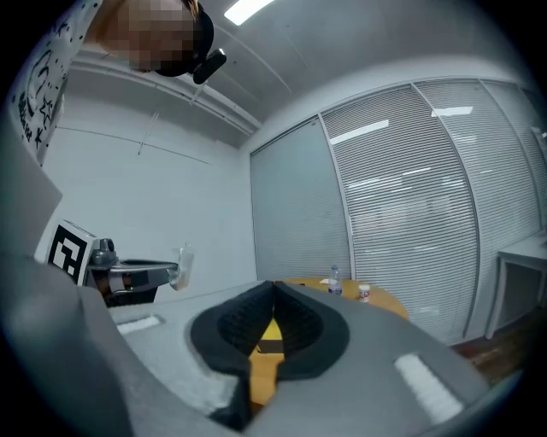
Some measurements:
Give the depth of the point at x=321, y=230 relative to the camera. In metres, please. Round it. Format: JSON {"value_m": 1.13}
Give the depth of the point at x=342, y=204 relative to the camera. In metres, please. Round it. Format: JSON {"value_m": 1.03}
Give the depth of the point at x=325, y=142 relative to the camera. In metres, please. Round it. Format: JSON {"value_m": 1.16}
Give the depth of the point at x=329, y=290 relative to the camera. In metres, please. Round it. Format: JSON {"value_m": 0.58}
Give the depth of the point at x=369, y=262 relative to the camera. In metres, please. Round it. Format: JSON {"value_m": 0.85}
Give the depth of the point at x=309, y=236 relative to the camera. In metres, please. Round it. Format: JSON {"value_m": 1.19}
